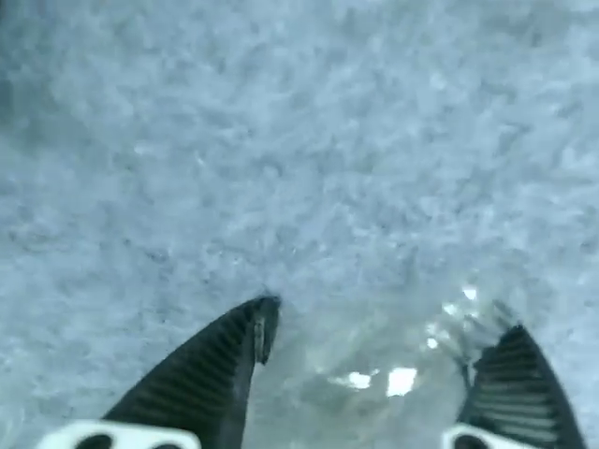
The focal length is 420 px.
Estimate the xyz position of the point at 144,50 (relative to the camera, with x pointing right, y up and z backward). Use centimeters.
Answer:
(-3.2, 3.4, -8.1)

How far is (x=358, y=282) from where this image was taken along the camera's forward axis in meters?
0.11

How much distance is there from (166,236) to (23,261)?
37mm

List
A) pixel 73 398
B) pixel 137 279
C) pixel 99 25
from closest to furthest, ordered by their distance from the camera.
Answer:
pixel 99 25 → pixel 137 279 → pixel 73 398

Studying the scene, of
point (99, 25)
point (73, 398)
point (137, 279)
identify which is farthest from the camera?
point (73, 398)

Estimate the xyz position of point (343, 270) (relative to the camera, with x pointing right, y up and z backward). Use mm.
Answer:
(8, -11, -106)

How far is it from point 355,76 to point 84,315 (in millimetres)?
92

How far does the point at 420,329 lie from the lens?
11.5cm

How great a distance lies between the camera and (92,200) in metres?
0.10

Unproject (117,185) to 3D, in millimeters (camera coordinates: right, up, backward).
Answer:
(-43, 9, -94)

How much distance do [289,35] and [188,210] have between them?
0.144 ft

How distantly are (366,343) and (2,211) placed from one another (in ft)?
0.32

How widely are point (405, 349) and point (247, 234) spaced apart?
0.182 ft

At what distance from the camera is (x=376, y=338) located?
11.8 cm

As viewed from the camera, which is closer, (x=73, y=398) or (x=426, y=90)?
(x=426, y=90)

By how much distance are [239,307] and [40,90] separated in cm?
6.5

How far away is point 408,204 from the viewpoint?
97mm

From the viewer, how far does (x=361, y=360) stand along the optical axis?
119 mm

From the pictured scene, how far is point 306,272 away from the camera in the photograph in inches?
4.17

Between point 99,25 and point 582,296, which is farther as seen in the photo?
point 582,296

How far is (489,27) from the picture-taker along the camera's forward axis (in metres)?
0.08

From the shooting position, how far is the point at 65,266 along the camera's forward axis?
10.5 centimetres

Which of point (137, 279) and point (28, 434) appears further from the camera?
point (28, 434)
